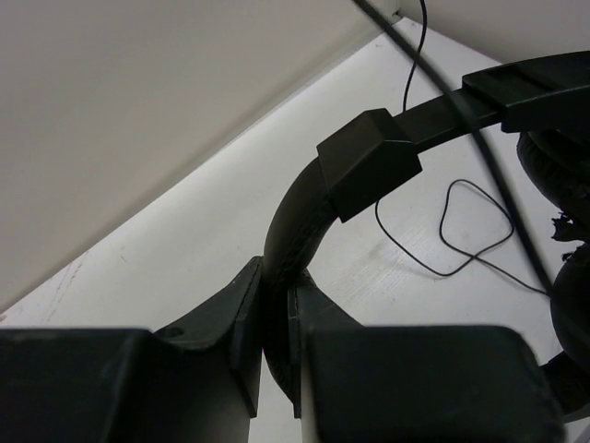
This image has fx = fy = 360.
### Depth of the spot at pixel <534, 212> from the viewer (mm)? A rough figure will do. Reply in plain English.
The z-distance from the camera to the spot at pixel <534, 212> is 564 mm.

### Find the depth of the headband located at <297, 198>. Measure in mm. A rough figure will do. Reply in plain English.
Looking through the camera, the headband located at <297, 198> is about 107 mm away.

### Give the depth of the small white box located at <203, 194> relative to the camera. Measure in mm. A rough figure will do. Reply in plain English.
This image doesn't seem to have a small white box in it.

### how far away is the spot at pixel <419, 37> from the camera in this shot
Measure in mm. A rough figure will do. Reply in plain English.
Seen from the camera, the spot at pixel <419, 37> lies at a depth of 786 mm.

